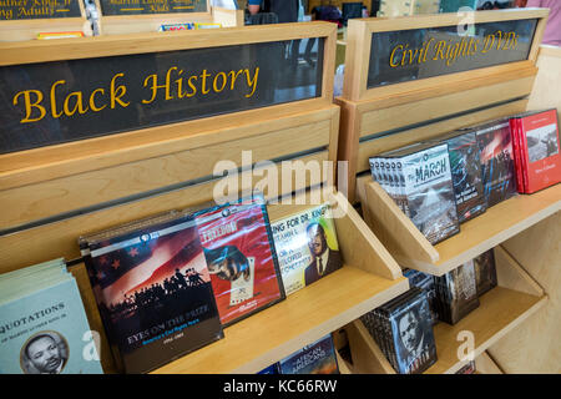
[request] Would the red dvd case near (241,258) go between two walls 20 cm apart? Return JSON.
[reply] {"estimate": true}
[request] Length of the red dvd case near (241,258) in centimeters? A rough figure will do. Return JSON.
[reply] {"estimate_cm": 19}
